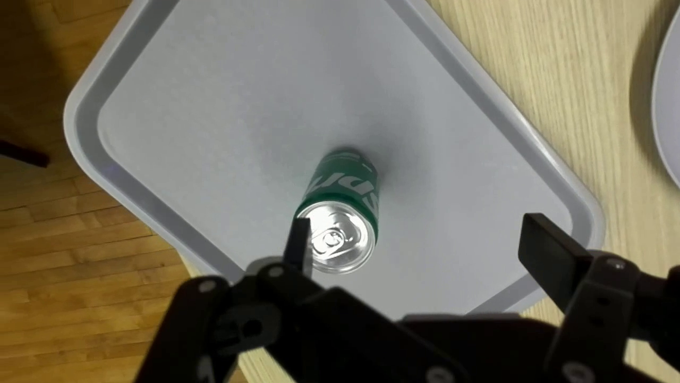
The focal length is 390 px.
In this picture, how far from the camera is the gray tray at pixel column 223, row 133? Round it.
Answer: 34 cm
Is the green Sprite can at pixel column 342, row 215 less than 14 cm from the camera? (Y/N)
Answer: N
Depth estimate for pixel column 31, row 116, please. Round it.
Answer: 115 cm
Give the range difference of pixel column 199, row 186 relative to the table at pixel column 547, row 53. Round it.
Answer: 7 cm
